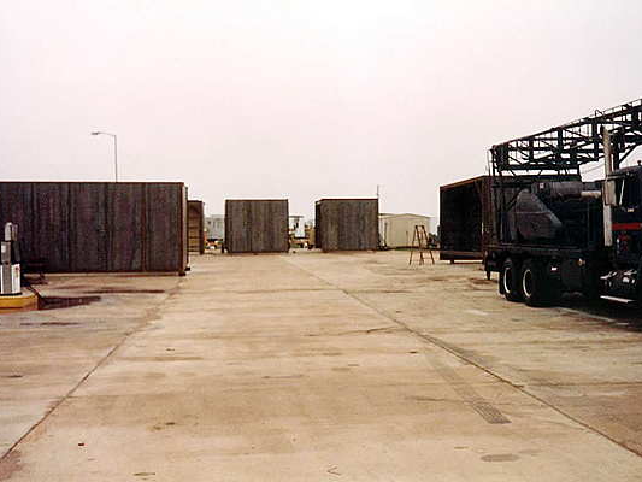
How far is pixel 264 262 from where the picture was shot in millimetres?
37122

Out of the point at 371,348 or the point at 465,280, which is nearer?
the point at 371,348

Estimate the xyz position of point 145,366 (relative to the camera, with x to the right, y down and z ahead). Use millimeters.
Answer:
(-2144, 1536, 8657)

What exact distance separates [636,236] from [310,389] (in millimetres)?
6803

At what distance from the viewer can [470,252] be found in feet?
95.6

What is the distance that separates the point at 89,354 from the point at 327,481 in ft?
19.2

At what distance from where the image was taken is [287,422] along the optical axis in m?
6.06

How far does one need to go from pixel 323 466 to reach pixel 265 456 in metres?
0.50

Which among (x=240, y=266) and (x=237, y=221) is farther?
(x=237, y=221)

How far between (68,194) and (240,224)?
23281 mm

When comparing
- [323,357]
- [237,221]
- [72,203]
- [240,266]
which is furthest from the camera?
[237,221]

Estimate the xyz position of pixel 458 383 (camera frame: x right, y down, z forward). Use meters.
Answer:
(1.46, 1.51, 7.46)

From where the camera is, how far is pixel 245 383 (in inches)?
300

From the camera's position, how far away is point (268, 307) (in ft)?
49.4

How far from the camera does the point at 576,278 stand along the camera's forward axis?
13244 mm

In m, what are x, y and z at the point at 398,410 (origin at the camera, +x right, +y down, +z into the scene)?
(0.70, 1.54, 6.40)

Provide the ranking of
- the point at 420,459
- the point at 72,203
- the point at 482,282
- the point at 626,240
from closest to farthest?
the point at 420,459
the point at 626,240
the point at 482,282
the point at 72,203

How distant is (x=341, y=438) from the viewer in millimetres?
5568

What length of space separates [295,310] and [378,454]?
9.43 meters

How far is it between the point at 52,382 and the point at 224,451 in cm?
339

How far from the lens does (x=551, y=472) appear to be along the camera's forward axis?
4696 millimetres

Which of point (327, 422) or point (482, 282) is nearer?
point (327, 422)

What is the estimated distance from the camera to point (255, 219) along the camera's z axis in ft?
158
